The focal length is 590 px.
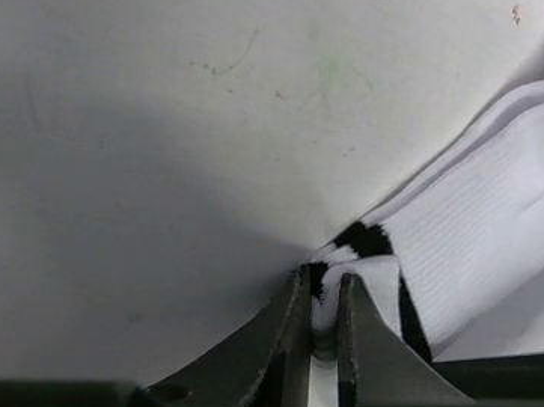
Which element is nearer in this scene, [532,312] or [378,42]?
[378,42]

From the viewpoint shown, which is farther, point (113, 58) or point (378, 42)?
point (378, 42)

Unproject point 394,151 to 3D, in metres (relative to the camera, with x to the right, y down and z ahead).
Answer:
(0.032, -0.013, 0.151)

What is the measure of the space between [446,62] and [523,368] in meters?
0.10

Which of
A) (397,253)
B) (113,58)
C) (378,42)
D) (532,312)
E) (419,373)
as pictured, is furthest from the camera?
(532,312)

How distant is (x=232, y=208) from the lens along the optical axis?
0.13m

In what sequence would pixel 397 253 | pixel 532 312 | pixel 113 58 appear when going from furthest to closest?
pixel 532 312 > pixel 397 253 > pixel 113 58

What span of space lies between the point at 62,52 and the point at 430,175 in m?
0.10

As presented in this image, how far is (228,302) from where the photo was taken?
0.14 m

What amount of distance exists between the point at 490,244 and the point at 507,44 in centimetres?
6.3

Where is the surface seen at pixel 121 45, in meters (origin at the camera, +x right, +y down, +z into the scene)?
(-0.025, -0.026, 0.104)

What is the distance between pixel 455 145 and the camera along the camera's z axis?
162 mm

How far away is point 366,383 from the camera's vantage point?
78mm

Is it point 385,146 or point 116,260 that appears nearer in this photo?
point 116,260

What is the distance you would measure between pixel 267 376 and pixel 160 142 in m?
0.05

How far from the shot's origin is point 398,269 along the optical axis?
0.16 m

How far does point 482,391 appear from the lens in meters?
0.17

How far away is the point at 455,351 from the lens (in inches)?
8.14

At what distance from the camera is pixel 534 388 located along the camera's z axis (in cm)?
16.7

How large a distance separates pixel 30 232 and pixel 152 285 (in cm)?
2.8

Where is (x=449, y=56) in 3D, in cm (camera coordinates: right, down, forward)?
(4.6, -3.8, 14.7)

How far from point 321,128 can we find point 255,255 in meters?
0.03

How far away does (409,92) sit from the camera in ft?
0.48
